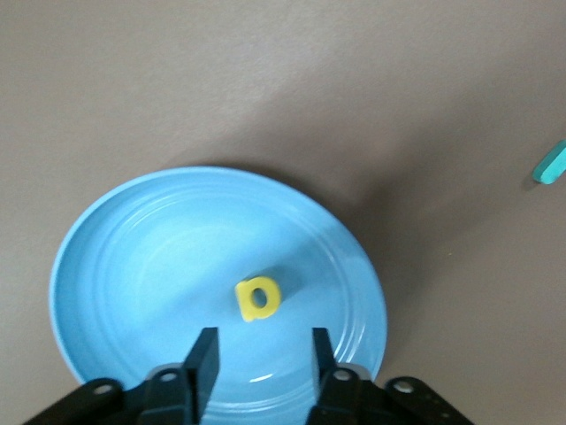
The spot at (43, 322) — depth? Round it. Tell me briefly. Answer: Somewhere near 23 centimetres.
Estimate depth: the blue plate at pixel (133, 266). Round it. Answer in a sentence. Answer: It's 21 centimetres away.
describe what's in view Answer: A black two-finger gripper is over a round blue plate holding a small yellow letter-like piece, with part of a teal object at the right edge of a plain greyish-beige surface.
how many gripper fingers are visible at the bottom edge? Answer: two
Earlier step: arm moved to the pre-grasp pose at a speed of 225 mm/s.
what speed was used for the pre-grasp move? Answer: 225 mm/s
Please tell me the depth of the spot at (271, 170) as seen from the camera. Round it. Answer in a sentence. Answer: Its depth is about 19 centimetres.
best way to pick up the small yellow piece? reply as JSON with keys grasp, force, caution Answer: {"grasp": "pinch across the outer sides from above", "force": "light", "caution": "don't press the fingertips into the surface under it"}
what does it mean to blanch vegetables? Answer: boil briefly, then chill in ice water
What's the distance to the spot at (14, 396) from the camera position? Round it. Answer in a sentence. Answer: The spot at (14, 396) sits about 26 centimetres away.
